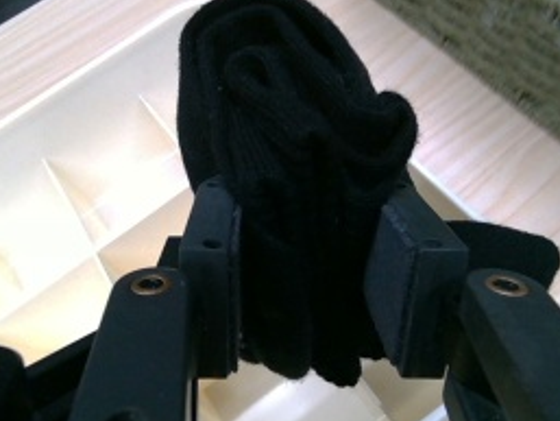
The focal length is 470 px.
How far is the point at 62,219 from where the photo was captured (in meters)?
0.26

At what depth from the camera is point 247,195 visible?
3.49 inches

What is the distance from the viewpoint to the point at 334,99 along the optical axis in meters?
0.09

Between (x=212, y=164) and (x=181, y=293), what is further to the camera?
(x=212, y=164)

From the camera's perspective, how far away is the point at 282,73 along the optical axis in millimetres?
93

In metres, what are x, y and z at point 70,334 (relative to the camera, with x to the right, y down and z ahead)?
(-0.104, 0.062, 0.231)

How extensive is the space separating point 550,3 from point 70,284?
235mm

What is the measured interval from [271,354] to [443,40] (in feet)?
0.78

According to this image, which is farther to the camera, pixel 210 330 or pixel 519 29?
pixel 519 29

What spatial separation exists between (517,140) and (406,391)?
14.1 centimetres

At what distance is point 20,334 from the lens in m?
0.21

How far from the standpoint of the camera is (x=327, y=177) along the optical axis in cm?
8.9

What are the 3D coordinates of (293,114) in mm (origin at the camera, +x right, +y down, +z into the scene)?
(2, -18, 88)

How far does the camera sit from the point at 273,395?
0.685 ft

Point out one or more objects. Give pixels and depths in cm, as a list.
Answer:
- rolled black sock [299, 158]: 8.6 cm

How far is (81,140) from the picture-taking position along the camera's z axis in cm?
23.4

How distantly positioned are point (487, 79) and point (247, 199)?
218 mm

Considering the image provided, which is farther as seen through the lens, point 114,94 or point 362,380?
point 114,94
